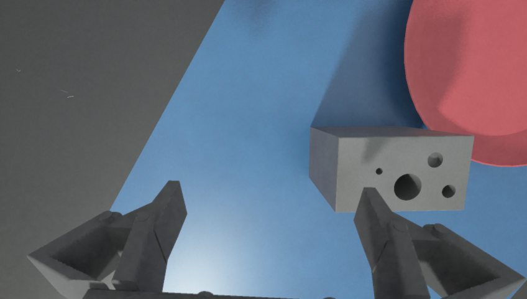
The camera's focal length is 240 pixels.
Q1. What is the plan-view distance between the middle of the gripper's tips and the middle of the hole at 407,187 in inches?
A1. 3.4

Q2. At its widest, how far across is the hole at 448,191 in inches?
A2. 0.3

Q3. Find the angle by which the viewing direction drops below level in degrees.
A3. 80

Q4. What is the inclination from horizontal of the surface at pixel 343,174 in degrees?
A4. 0

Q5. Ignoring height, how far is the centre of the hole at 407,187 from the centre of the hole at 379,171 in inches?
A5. 0.8

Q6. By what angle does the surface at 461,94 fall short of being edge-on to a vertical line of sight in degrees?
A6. 90

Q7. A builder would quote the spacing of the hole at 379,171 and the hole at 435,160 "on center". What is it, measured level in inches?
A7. 1.3

